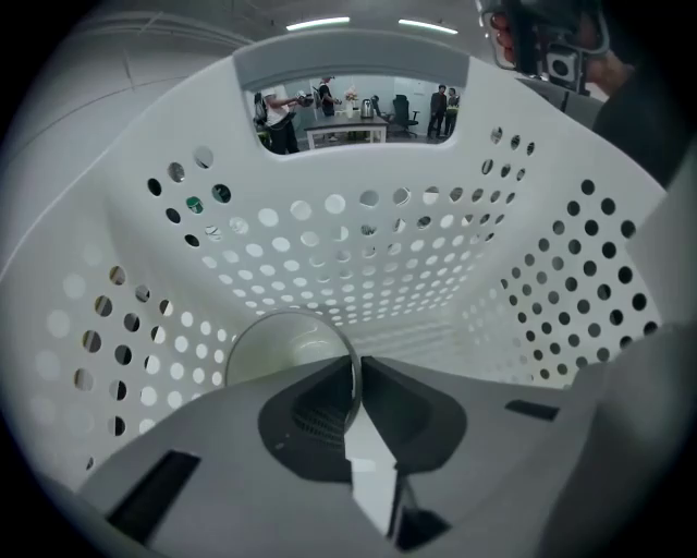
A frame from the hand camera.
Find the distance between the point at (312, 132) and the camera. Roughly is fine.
Roughly 114 centimeters.
